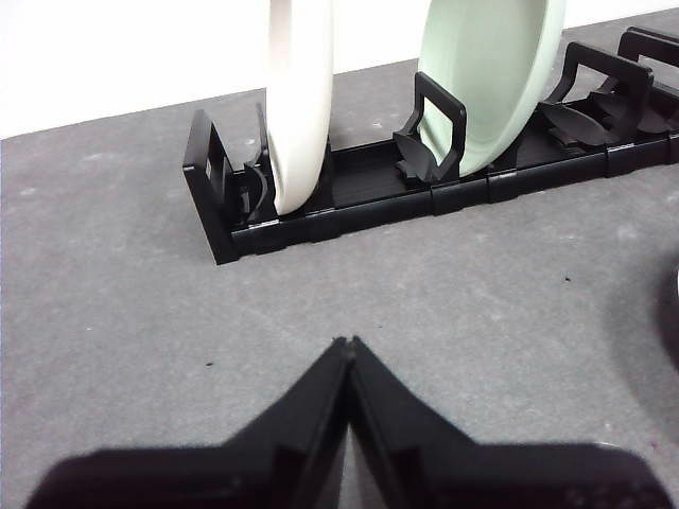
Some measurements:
[request] So how far away from us is point <17, 308> in this picture in millimetres?
[reply] 347 mm
[request] In this picture, how far from the camera is point <325, 33> in millimetres?
[reply] 270 mm
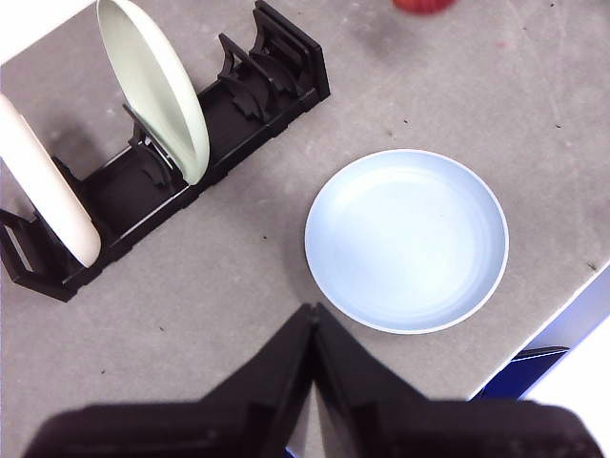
[request] So how far away from us is point <158, 216> in this picture in millimetres?
[reply] 505 mm
[request] In this picture, how far from the camera is point <521, 117> in millimetres?
[reply] 491 mm
